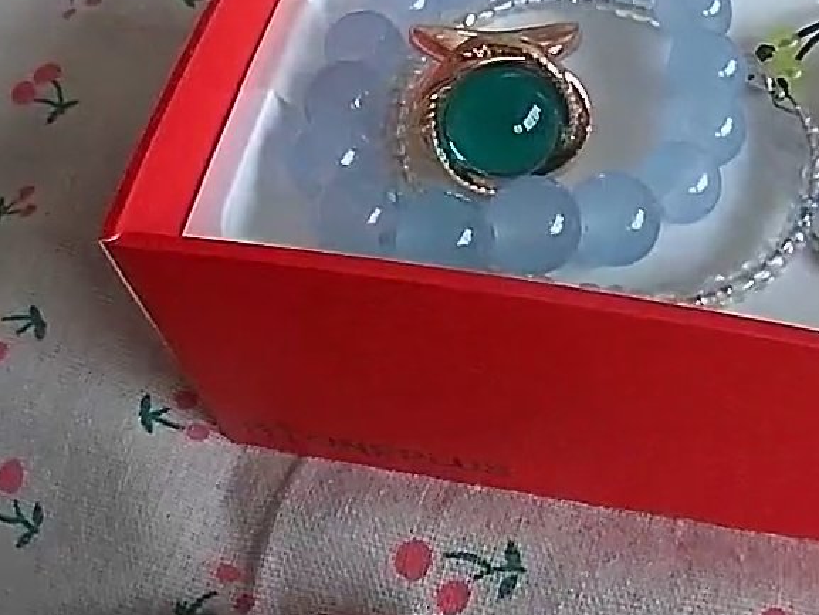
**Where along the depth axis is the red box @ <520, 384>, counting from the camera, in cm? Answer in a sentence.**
From the viewpoint of this photo, the red box @ <520, 384> is 9.9 cm away.

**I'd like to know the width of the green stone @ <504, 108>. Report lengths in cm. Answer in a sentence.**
The breadth of the green stone @ <504, 108> is about 1.7 cm.

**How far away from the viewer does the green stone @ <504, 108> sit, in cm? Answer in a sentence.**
The range from the camera to the green stone @ <504, 108> is 10.4 cm.

